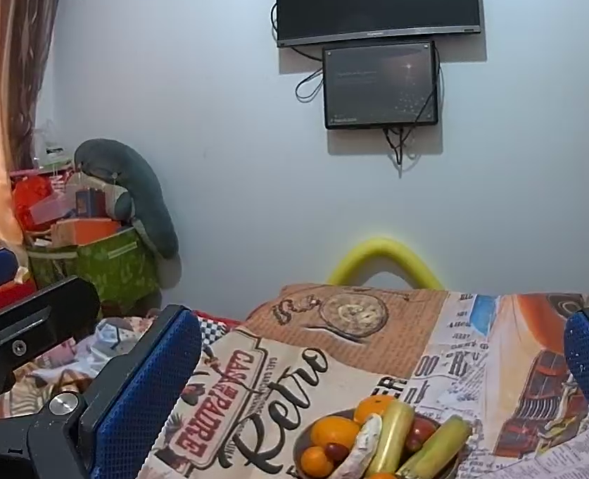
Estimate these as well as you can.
Q: distance camera the point at (495, 10)
Use feet.
A: It's roughly 4.1 ft from the lens.
Q: Which sits closer to the camera, the point at (378, 123) or the point at (79, 132), in this frame?
A: The point at (378, 123), I think.
Q: Distance between the point at (378, 123) and the point at (79, 132) please
Use feet.
A: Somewhere around 4.9 ft.
Q: Tell me the distance from the viewpoint to the point at (579, 159). Use feet.
A: Close to 4.2 ft.
Q: What's the camera depth reading for the point at (419, 63)? Use feet.
A: Roughly 4.3 ft from the viewpoint.
